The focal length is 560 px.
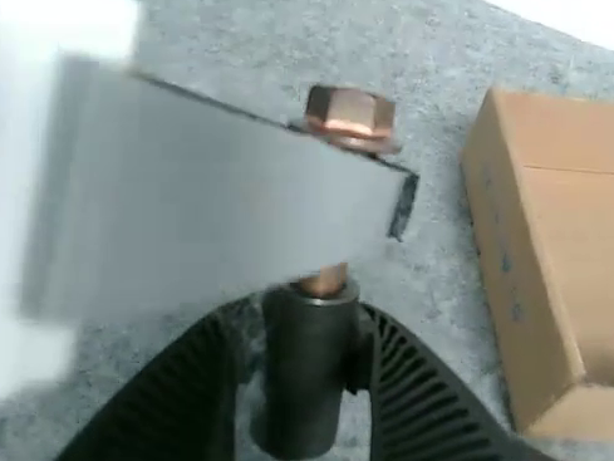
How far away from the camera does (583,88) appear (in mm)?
376

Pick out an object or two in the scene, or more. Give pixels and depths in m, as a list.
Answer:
- black sleeve (301, 367): 0.113 m

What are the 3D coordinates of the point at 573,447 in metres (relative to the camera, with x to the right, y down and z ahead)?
(0.100, 0.082, 0.213)

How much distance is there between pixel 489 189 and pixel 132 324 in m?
0.17

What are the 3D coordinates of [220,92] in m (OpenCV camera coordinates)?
(-0.051, -0.081, 0.330)

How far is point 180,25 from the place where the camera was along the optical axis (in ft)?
1.22

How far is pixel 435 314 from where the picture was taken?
245mm

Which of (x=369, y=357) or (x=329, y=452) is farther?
(x=329, y=452)

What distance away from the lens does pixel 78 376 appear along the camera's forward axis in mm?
212

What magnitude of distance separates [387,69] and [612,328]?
0.680 ft

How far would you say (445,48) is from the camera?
0.39 metres

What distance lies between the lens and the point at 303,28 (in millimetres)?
388

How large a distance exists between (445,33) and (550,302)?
0.27 metres

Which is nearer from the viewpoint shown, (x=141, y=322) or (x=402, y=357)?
(x=402, y=357)

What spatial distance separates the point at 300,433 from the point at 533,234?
5.24 inches

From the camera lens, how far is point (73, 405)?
0.675 feet

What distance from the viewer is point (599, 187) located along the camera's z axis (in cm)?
30.9
